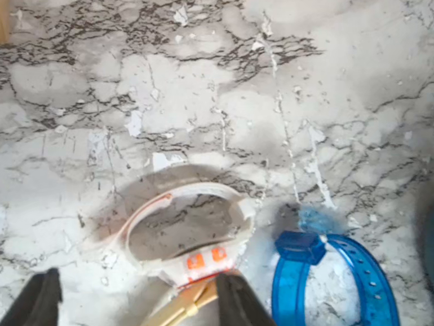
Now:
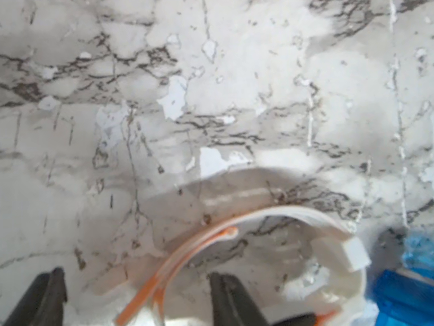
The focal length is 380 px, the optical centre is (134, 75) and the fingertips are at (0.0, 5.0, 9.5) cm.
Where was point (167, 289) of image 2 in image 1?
[135, 241]
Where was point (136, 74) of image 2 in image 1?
[111, 110]
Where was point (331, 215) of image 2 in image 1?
[243, 195]
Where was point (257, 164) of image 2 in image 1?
[189, 162]
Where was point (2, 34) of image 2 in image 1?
[34, 92]
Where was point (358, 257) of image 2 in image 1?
[249, 210]
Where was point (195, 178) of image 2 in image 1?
[150, 172]
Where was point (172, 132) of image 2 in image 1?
[134, 144]
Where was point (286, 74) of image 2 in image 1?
[205, 106]
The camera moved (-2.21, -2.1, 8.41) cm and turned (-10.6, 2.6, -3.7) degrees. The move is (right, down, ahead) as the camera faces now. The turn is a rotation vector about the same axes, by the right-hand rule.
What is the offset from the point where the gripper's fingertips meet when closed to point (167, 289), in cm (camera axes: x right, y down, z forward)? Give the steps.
In image 1: (135, 241)
Lens distortion: small
Corrected for the turn = (135, 241) rotated by (10.6, -2.6, 3.7) degrees = (110, 162)
Parallax in y = 162 − 289 = -127 px
Pixels from centre = 162 − 75 = 87 px
Depth = (focal length × move down − pixels from centre × move ahead) / parallax = (380 × (-2.1) − 87 × 8.41) / (-127) = (-798 − 731.67) / (-127) = -1529.67 / (-127) = 12.0 cm
Right of the camera ≈ 1.0 cm
Down from the camera ≈ 6.3 cm
From the fingertips = (right, down, depth) − fingertips = (1.0, 6.3, 12.0) − (0.0, 5.0, 9.5) = (1.0, 1.3, 2.5) cm
Between the fingers? no
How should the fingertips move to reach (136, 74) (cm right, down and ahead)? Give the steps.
In image 1: (111, 110)
Lens distortion: small
Corrected for the turn = (111, 110) rotated by (10.6, -2.6, 3.7) degrees = (94, 37)
Parallax in x = 94 − 136 = -42 px
Pixels from centre = 94 − 134 = -40 px
Depth = (focal length × move right − pixels from centre × move ahead) / parallax = (380 × (-2.21) − (-40) × 8.41) / (-42) = (-839.8 − (-336.4)) / (-42) = -503.4 / (-42) = 12.0 cm
Right of the camera = (x − centre x) × depth / focal length = (136 − 134) × 12.0 / 380 = 0.1 cm
Down from the camera = (y − centre y) × depth / focal length = (74 − 75) × 12.0 / 380 = 0.0 cm
From the fingertips = (right, down, depth) − fingertips = (0.1, 0.0, 12.0) − (0.0, 5.0, 9.5) = (0.1, -5.0, 2.5) cm
Between the fingers? no
